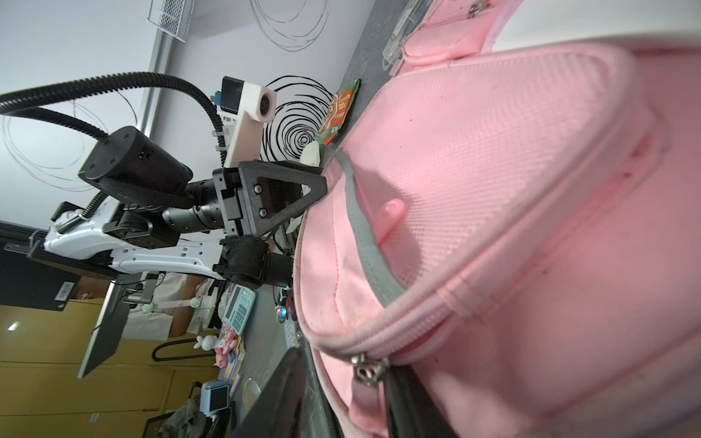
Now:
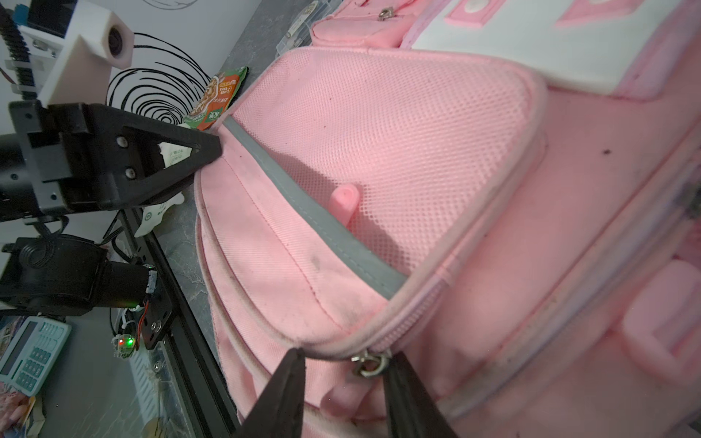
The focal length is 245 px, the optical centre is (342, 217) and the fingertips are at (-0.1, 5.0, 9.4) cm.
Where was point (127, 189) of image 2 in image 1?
[260, 225]
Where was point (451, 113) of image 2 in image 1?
[509, 120]
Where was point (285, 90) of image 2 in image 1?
[378, 118]
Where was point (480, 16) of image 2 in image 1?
out of view
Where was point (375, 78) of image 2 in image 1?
[450, 93]
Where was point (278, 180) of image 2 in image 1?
[348, 196]
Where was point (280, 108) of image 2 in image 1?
[373, 134]
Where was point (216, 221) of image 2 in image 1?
[308, 226]
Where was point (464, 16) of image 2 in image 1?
out of view
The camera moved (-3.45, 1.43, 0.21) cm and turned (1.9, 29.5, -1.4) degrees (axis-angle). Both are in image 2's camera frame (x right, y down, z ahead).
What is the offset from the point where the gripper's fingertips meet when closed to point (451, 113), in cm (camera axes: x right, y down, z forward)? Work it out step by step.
Match in image 1: (509, 120)
Lens distortion: small
Corrected for the turn = (509, 120) rotated by (-1.9, -29.5, 1.4) degrees = (363, 147)
Shift in x = 363 - 451 = -88 px
Pixels from centre = 363 - 342 = 21 px
Depth = (focal length * move right - pixels from centre * move ahead) / shift = (245 * (-3.45) - 21 * 0.21) / (-88) = (-845.25 - 4.41) / (-88) = -849.66 / (-88) = 9.7 cm
Right of the camera: about 4.3 cm
Down from the camera: about -3.9 cm
From the fingertips = (right, down, depth) - fingertips = (4.3, -3.9, 9.7) - (-0.1, 5.0, 9.4) = (4.4, -8.9, 0.3) cm
Would the fingertips close on that exact spot? no
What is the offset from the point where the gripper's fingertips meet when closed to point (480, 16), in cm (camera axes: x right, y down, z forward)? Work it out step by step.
Match in image 1: out of view, so can't triangulate
Depth: about 13.3 cm
Right of the camera: about 7.5 cm
Down from the camera: about -10.3 cm
From the fingertips = (right, down, depth) - fingertips = (7.5, -10.3, 13.3) - (-0.1, 5.0, 9.4) = (7.6, -15.3, 3.9) cm
Would the fingertips close on that exact spot? no
